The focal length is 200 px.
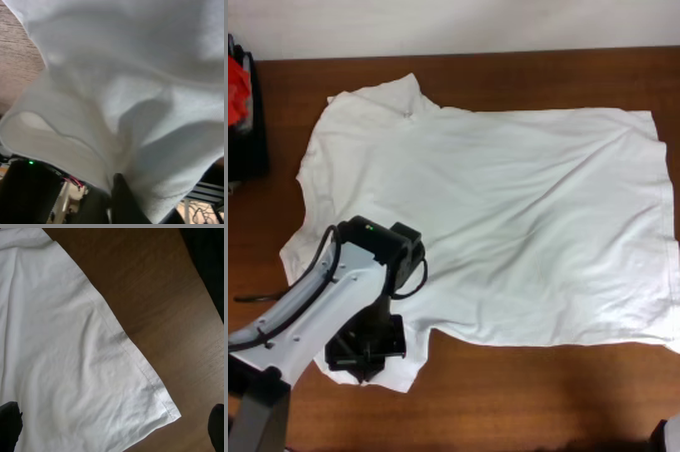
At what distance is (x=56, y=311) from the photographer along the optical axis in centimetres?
34.8

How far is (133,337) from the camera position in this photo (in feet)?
1.165

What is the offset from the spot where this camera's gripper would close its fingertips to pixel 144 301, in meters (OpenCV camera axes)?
(0.053, -0.099, 0.247)

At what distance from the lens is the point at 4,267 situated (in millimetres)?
334

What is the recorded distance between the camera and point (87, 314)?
348mm

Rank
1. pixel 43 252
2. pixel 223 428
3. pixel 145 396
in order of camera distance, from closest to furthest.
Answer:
pixel 223 428, pixel 43 252, pixel 145 396

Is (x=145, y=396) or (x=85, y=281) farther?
(x=145, y=396)

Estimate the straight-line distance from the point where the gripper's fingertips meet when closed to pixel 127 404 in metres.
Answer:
0.299

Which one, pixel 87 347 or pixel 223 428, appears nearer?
pixel 223 428

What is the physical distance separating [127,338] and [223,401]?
219 mm

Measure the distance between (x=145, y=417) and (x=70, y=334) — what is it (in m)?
0.210

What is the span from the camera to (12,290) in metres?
0.342

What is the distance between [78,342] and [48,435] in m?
0.199

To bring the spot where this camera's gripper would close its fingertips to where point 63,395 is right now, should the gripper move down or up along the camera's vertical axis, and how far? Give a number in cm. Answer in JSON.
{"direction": "down", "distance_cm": 6.9}

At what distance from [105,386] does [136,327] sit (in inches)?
4.76

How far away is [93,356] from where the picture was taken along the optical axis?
14.24 inches

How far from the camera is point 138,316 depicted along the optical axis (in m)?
0.347

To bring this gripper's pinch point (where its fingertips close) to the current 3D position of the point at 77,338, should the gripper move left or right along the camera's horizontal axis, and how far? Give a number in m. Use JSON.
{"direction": "left", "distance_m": 0.062}

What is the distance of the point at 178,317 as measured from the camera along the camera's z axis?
0.346 meters

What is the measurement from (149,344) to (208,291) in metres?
0.133

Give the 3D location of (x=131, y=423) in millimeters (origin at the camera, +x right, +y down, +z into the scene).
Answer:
(38, 160, 386)

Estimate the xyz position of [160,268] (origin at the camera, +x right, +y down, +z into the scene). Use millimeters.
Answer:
(80, -119, 331)

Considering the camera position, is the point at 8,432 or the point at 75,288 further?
the point at 75,288

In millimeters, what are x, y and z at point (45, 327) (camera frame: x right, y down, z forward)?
(-117, -22, 354)

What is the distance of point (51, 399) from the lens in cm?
38.0

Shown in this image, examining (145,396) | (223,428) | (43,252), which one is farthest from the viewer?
(145,396)

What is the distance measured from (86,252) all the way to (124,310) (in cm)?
11.2
